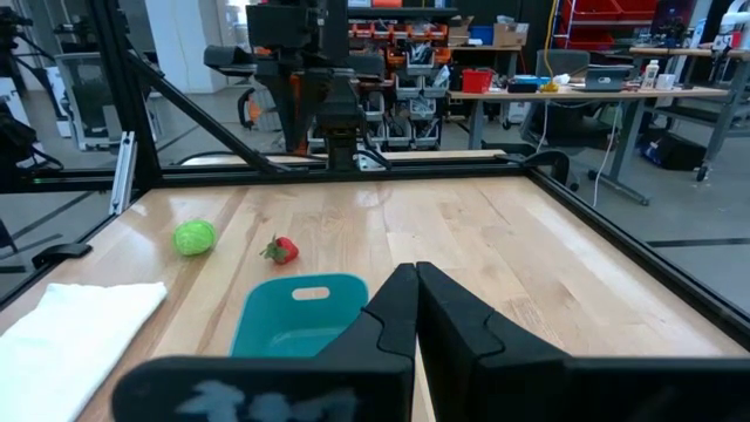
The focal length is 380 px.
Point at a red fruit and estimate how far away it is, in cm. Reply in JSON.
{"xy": [283, 251], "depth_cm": 47.0}
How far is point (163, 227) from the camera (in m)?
0.57
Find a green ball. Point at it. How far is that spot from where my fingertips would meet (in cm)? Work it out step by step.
Where the fingertips would meet: at (413, 277), depth ≈ 10.9 cm
Green ball: at (193, 238), depth ≈ 48.1 cm
Forward = object depth − fingertip depth = 48.1 − 10.9 = 37.2 cm
Right of the fingertips ≈ -24.2 cm
Down from the fingertips ≈ 1.4 cm
Straight-line distance = √(forward² + right² + down²) = √(37.2² + (-24.2)² + 1.4²) = 44.4 cm
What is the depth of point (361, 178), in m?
0.74
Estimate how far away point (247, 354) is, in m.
0.31
